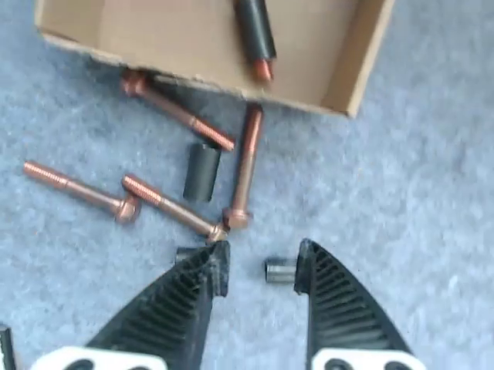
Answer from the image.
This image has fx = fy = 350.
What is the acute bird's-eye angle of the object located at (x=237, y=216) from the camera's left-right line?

83°

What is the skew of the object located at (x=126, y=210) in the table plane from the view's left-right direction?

19°

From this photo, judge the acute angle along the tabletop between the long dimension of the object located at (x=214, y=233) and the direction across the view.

27°

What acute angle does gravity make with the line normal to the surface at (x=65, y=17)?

88°

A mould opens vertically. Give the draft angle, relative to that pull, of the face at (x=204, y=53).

88°

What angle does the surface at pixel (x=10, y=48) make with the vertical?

90°

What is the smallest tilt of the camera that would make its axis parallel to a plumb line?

13°

